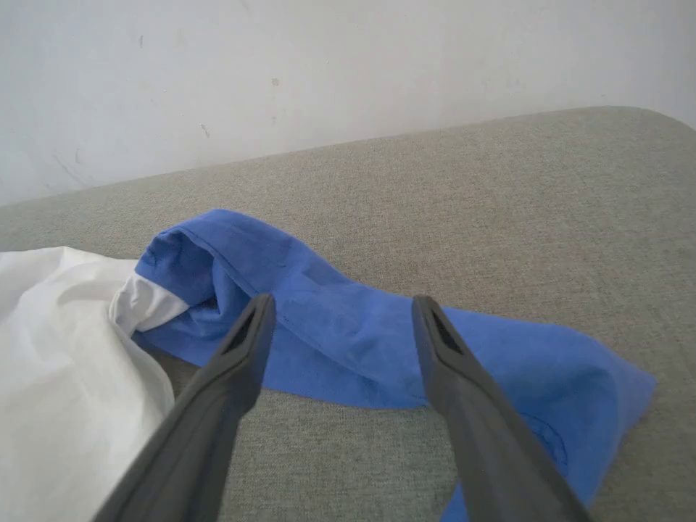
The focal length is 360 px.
What distance separates the surface at column 201, row 185 from the surface at column 444, row 475? Give it in inches. No need to be exact. About 13 inches.
Camera distance of the surface at column 157, row 296? Give it in inches. No need to be exact. About 7 inches.
So how far away from us is the surface at column 570, row 199 in this picture? Give it in inches. No need to be exact. About 10 inches.
